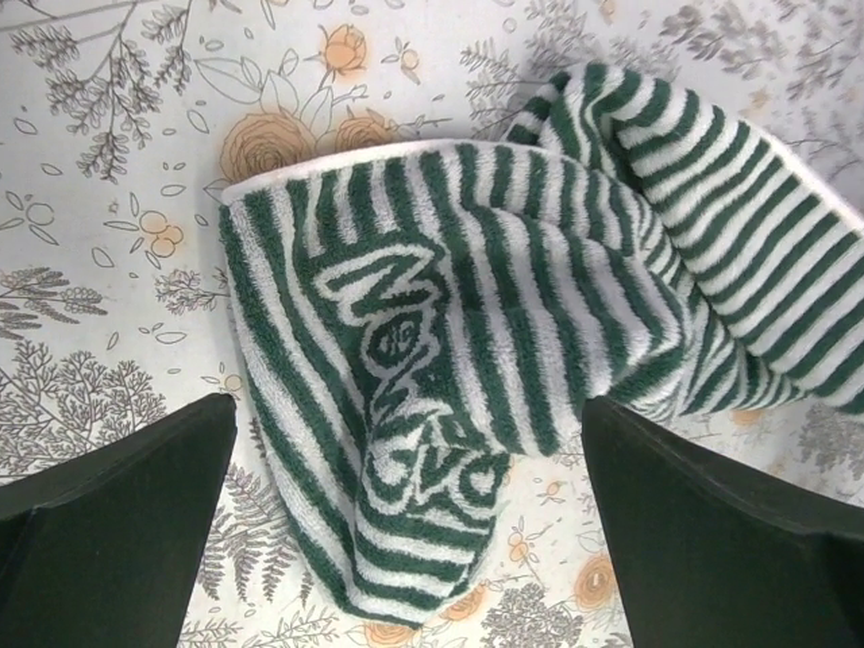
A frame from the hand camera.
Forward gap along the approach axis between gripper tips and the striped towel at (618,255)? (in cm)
10.5

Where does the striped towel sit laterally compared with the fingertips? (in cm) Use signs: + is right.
9.0

